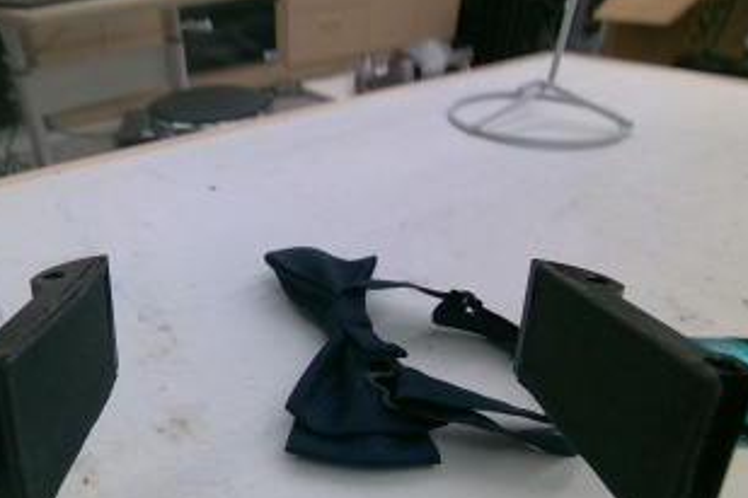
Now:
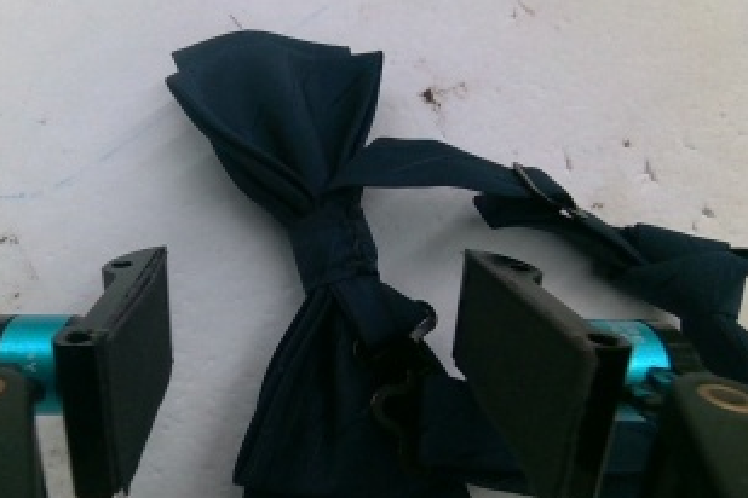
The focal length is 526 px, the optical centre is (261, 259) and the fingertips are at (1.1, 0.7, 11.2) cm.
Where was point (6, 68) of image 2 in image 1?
[177, 266]
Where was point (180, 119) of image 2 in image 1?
[267, 287]
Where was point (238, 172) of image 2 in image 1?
[294, 293]
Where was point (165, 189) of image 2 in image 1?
[255, 312]
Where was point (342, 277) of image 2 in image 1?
[352, 324]
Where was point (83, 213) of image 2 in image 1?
[208, 319]
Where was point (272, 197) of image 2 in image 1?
[313, 301]
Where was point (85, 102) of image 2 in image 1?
[217, 279]
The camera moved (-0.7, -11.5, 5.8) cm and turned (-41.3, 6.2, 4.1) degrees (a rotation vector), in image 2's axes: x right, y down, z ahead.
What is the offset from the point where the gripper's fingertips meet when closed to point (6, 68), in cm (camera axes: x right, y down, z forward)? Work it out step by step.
Same point in image 1: (177, 266)
Lens distortion: small
Without the rotation = (177, 266) rotated by (41.3, -6.2, -4.1) degrees = (62, -186)
Shift in y = -186 − 68 = -254 px
Pixels from centre = -186 − 259 = -445 px
Depth = (focal length × move down − pixels from centre × move ahead) / shift = (526 × (-11.5) − (-445) × 5.8) / (-254) = (-6049 − (-2581)) / (-254) = -3468 / (-254) = 13.7 cm
Right of the camera = (x − centre x) × depth / focal length = (6 − 261) × 13.7 / 526 = -6.6 cm
Down from the camera = (y − centre y) × depth / focal length = (68 − 259) × 13.7 / 526 = -5.0 cm
Offset = (right, down, depth) − fingertips = (-6.6, -5.0, 13.7) − (1.1, 0.7, 11.2) = (-7.7, -5.7, 2.5) cm
If I closed now, would that point be between the fingertips? no
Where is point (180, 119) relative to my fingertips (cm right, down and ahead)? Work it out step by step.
Same point in image 1: (267, 287)
Lens distortion: small
Without the rotation = (267, 287) rotated by (41.3, -6.2, -4.1) degrees = (187, -155)
Shift in y = -155 − 119 = -274 px
Pixels from centre = -155 − 259 = -414 px
Depth = (focal length × move down − pixels from centre × move ahead) / shift = (526 × (-11.5) − (-414) × 5.8) / (-274) = (-6049 − (-2401.2)) / (-274) = -3647.8 / (-274) = 13.3 cm
Right of the camera = (x − centre x) × depth / focal length = (180 − 261) × 13.3 / 526 = -2.0 cm
Down from the camera = (y − centre y) × depth / focal length = (119 − 259) × 13.3 / 526 = -3.5 cm
Offset = (right, down, depth) − fingertips = (-2.0, -3.5, 13.3) − (1.1, 0.7, 11.2) = (-3.1, -4.2, 2.1) cm
If I closed now, would that point be between the fingertips? no
